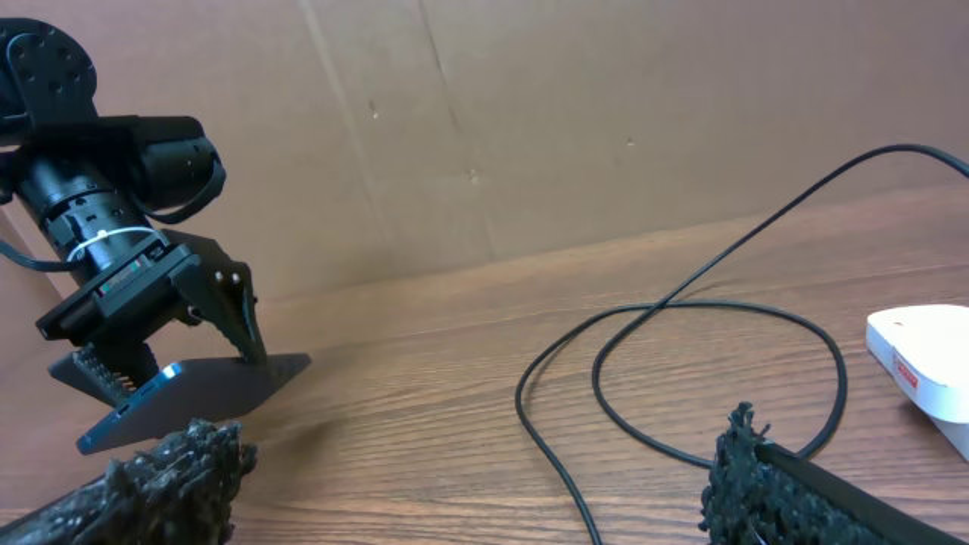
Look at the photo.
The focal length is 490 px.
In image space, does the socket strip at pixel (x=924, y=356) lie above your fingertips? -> Yep.
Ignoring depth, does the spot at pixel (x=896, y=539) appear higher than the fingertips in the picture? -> Nope.
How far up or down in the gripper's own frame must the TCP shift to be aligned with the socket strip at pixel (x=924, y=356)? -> Down by 79 mm.
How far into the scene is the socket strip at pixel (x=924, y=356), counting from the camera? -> 261 mm.
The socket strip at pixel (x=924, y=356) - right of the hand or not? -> Yep.
